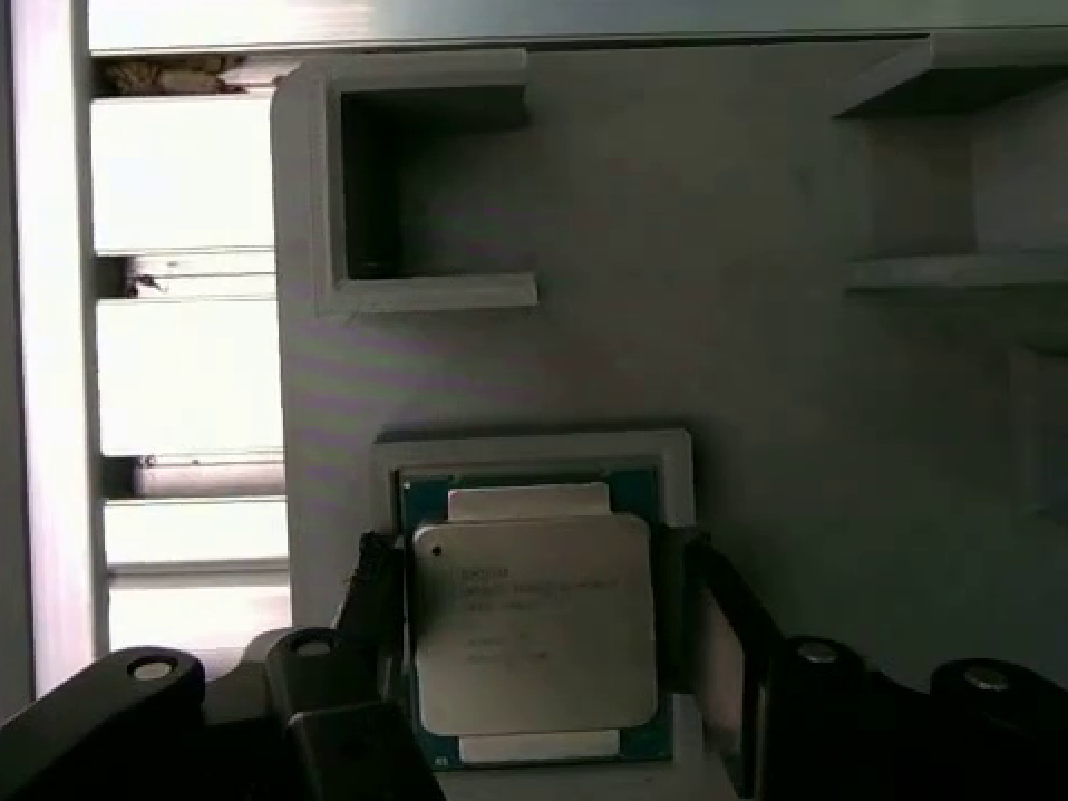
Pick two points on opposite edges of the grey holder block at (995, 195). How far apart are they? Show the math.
True size ~ 3.8 cm
Edges: (987, 35), (1001, 284)
Size in pixels = sqrt((1001 - 987)**2 + (284 - 35)**2) = 249 px
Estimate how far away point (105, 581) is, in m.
0.17
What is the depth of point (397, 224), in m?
0.17
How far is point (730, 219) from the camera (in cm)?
16.8
